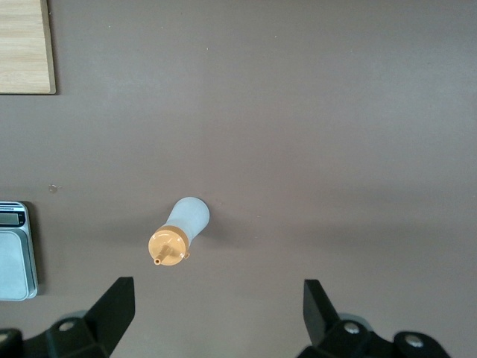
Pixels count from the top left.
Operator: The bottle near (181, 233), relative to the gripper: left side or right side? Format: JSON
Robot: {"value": "left"}
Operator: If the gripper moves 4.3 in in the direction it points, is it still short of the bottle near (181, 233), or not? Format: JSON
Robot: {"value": true}
